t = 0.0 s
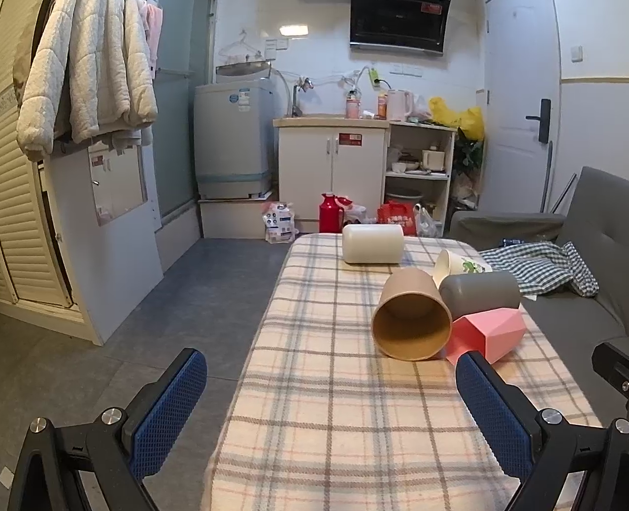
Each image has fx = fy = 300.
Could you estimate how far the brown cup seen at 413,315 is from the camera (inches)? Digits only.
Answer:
13.7
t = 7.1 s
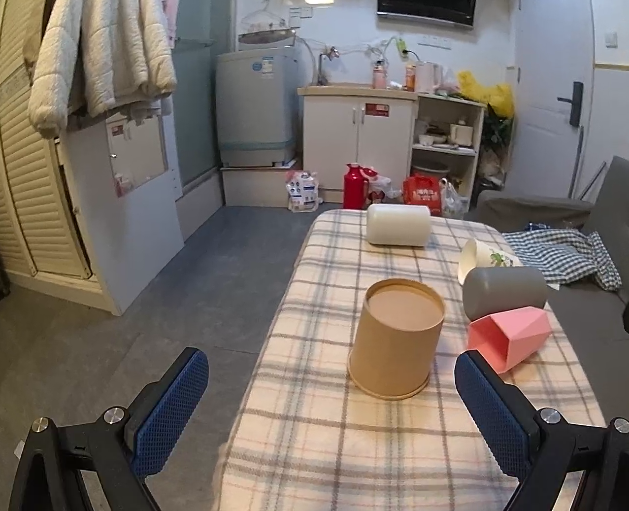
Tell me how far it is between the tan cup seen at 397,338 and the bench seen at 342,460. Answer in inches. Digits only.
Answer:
4.4
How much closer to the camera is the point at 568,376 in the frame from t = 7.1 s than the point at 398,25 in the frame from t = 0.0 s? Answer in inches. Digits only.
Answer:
57.3
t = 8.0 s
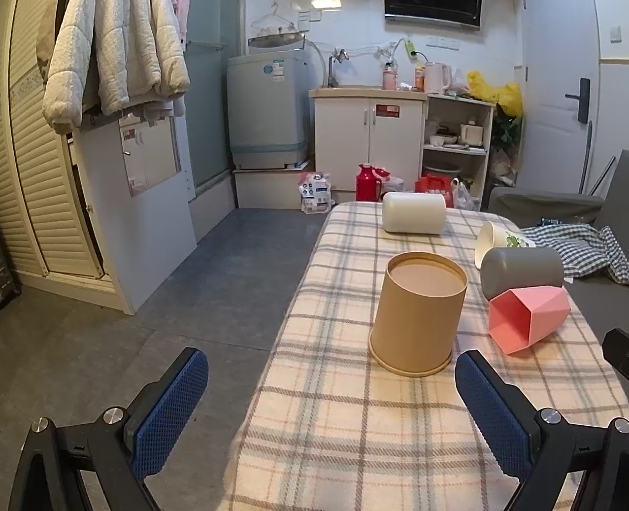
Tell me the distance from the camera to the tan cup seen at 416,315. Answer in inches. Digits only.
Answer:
8.9
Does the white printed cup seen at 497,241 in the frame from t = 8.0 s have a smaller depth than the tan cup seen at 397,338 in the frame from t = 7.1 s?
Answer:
no
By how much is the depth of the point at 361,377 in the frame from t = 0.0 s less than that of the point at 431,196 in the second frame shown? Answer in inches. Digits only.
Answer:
58.1
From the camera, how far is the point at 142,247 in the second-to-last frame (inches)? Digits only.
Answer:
47.5
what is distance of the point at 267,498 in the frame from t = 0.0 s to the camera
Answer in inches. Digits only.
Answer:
6.8
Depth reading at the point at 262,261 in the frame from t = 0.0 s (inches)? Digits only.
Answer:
67.5
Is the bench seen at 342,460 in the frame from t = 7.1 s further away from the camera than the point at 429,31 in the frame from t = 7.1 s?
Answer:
no
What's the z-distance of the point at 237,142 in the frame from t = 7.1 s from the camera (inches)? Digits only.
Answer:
72.9
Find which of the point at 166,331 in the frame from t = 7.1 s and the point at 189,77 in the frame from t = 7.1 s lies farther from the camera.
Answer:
point at 189,77 in the frame from t = 7.1 s
